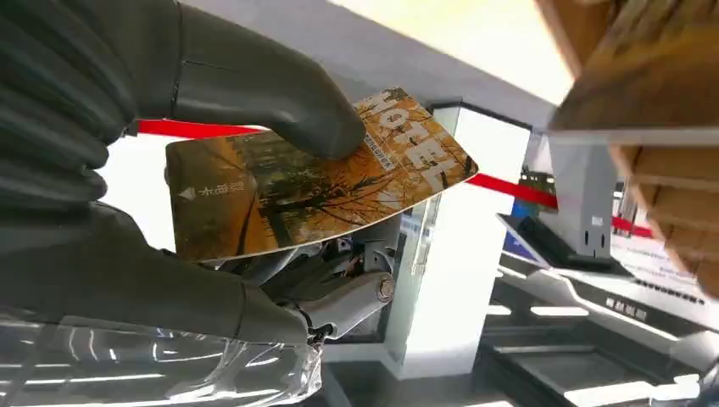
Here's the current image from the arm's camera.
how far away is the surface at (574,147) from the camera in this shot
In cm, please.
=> 129
